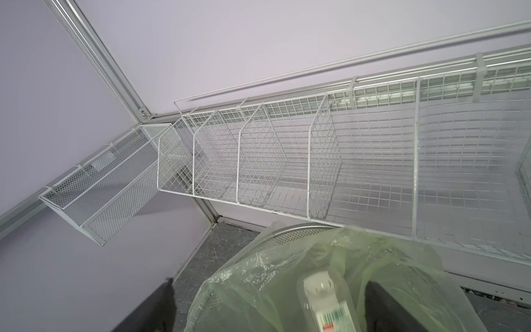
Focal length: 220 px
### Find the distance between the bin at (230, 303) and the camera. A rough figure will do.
Roughly 27 centimetres

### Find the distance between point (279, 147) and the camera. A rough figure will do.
Roughly 46 centimetres

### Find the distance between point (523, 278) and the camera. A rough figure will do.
Roughly 37 centimetres

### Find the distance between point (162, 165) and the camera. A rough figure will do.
Roughly 52 centimetres

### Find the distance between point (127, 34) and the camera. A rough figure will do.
Roughly 48 centimetres

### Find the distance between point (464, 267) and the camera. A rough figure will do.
Roughly 41 centimetres

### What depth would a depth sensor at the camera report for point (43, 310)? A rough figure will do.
Roughly 48 centimetres

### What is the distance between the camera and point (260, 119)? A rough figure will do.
Roughly 42 centimetres

